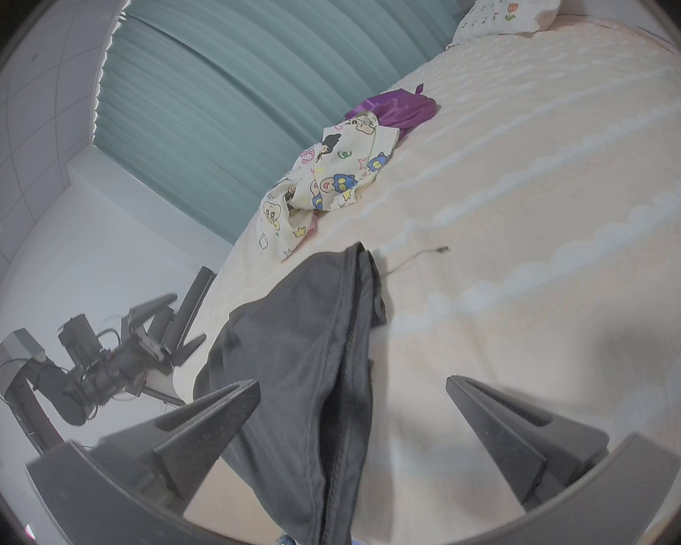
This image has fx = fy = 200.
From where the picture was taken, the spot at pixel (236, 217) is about 218.6 cm away.
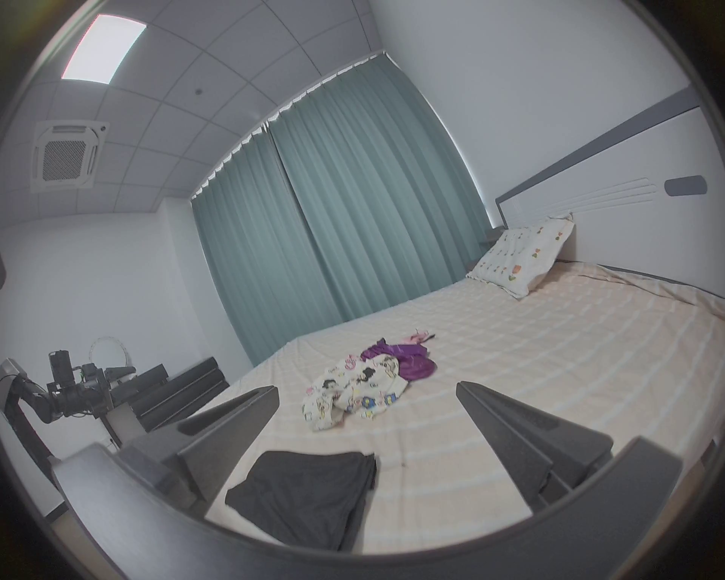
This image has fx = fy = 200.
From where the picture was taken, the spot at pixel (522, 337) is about 45.2 cm away.
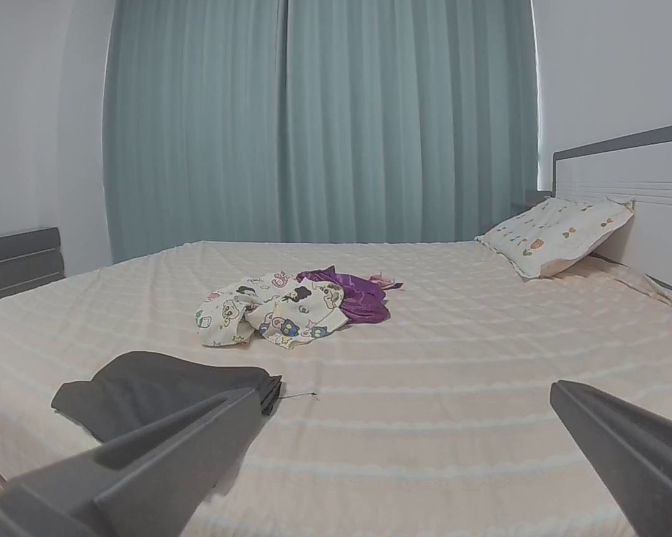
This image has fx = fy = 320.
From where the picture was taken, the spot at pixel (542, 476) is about 25.8 cm away.
